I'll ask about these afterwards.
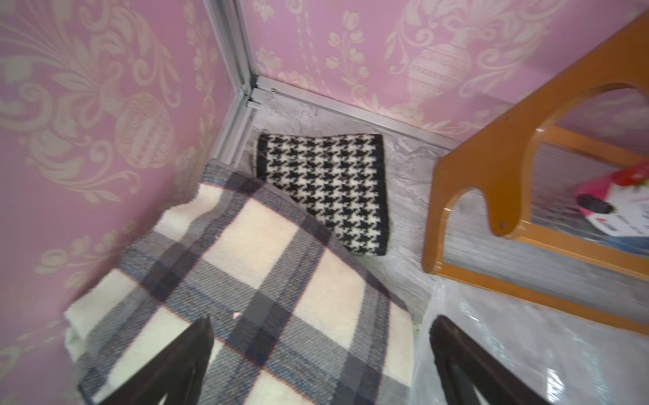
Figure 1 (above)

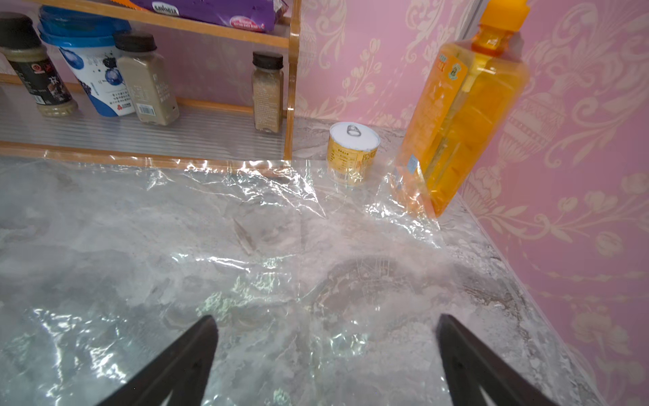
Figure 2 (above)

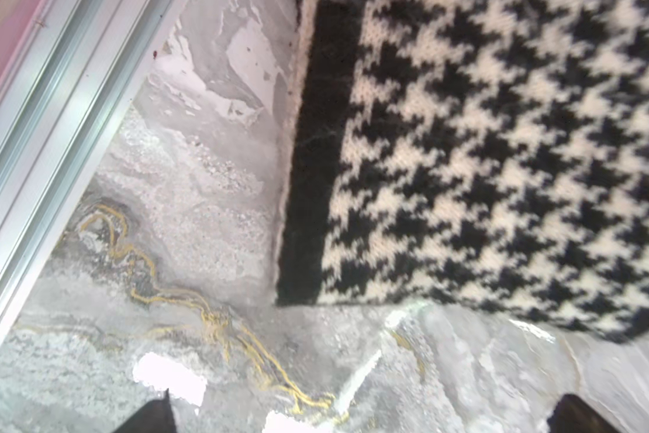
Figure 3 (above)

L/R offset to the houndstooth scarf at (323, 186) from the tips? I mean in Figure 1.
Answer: 3 mm to the right.
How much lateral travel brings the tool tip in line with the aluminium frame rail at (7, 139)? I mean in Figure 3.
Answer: 158 mm to the left.
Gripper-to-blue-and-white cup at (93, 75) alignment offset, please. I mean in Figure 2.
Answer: 305 mm to the left; 92 mm up.
